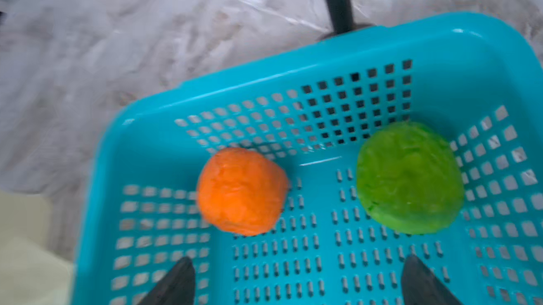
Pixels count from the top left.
Along the approach vector, what's the offset from the TCP to the green fruit at pixel (410, 187) in centimetres? 6.3 centimetres
How far must the arm move sideways so the gripper is aligned with the green fruit at pixel (410, 187) in centimetres? Right: 6.7 centimetres
